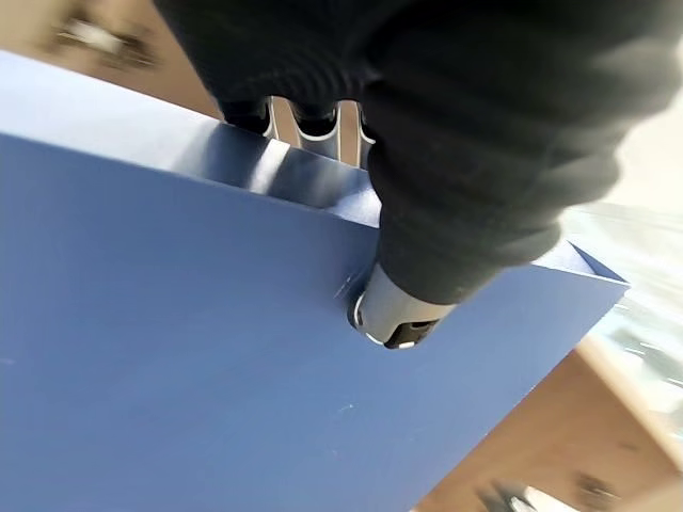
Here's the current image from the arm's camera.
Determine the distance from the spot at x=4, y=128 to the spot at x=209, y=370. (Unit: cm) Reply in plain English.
Straight-line distance, the spot at x=4, y=128 to the spot at x=209, y=370: 8.3 centimetres.
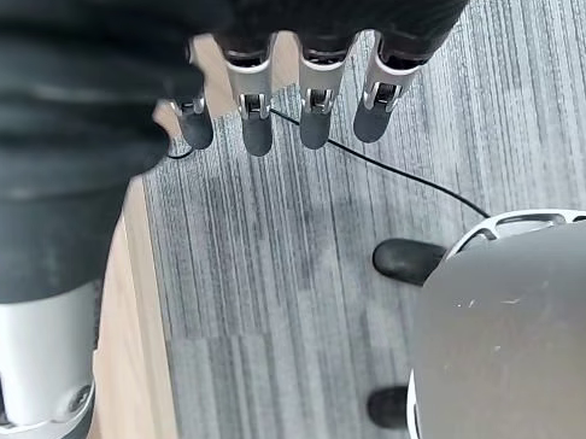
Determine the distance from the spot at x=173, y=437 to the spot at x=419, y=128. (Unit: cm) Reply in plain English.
Straight-line distance, the spot at x=173, y=437 to the spot at x=419, y=128: 66.7 centimetres.
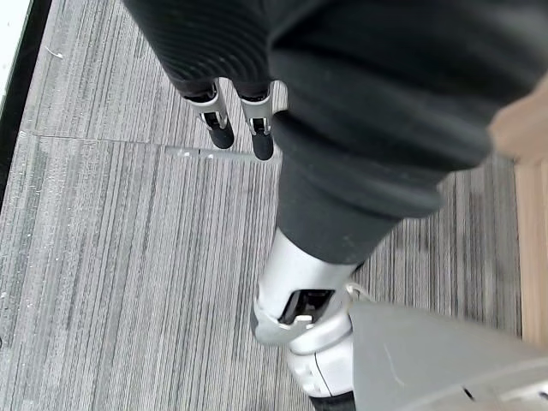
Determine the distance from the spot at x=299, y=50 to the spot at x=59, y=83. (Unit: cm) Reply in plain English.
Straight-line distance, the spot at x=299, y=50 to the spot at x=59, y=83: 84.1 centimetres.
